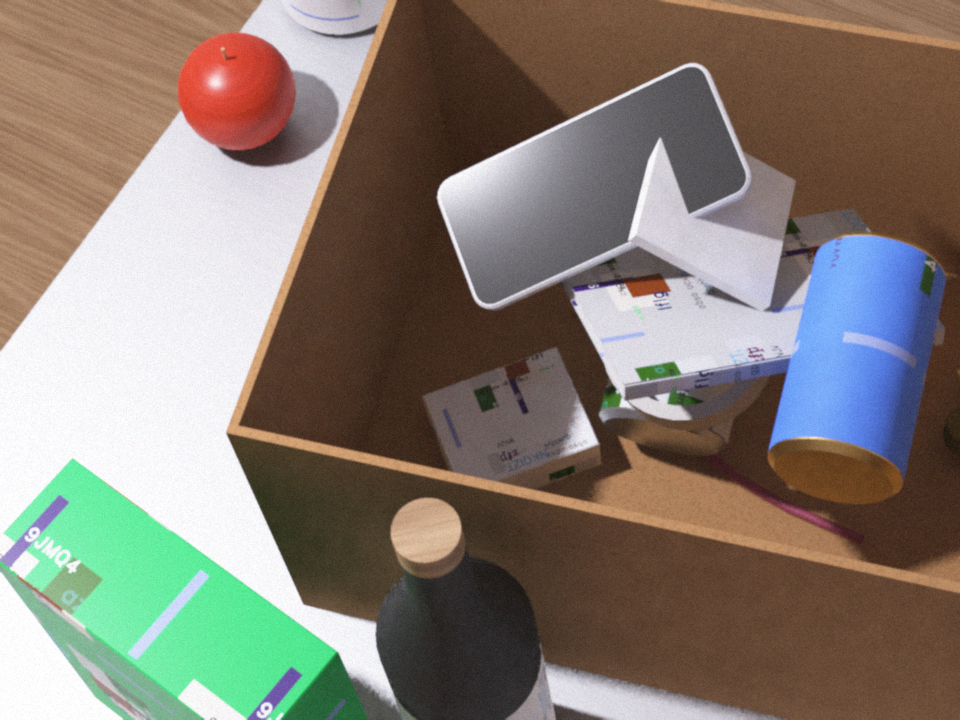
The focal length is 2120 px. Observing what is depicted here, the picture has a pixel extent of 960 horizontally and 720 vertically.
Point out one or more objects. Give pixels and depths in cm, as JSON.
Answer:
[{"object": "phone", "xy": [589, 186], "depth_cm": 111.0}, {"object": "tile", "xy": [720, 236], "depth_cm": 109.4}]

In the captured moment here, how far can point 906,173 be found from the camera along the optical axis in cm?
119.6

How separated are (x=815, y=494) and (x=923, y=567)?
0.17m

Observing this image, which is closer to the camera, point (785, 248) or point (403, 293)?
point (785, 248)

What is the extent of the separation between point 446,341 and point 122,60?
4.542ft

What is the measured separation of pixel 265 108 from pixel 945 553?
494 millimetres

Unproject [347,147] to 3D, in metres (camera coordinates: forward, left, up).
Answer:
(1.106, 0.069, 0.111)

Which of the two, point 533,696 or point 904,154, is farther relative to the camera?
point 904,154

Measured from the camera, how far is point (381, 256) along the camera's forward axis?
1210 mm

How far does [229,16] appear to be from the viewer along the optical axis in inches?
101.44

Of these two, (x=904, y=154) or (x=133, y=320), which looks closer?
(x=904, y=154)

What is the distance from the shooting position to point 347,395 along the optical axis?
1.20m

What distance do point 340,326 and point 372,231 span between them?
0.06 m

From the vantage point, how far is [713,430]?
117.3 cm

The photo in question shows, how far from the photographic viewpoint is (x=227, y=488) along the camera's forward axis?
125.5cm

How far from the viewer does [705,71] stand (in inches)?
43.25

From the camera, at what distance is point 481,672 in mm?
970

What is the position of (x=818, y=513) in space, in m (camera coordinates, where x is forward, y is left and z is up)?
(1.208, -0.192, -0.087)
